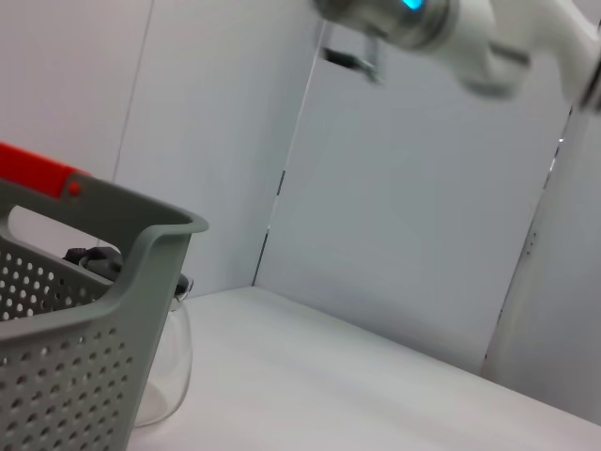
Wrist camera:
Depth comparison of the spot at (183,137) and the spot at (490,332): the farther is the spot at (490,332).
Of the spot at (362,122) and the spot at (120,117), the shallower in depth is the spot at (120,117).
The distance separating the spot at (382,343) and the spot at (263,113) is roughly thirty-nine centimetres.
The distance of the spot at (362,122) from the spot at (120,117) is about forty-four centimetres.
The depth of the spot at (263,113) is eighty-five centimetres.
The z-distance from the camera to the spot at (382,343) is eighty-eight centimetres.
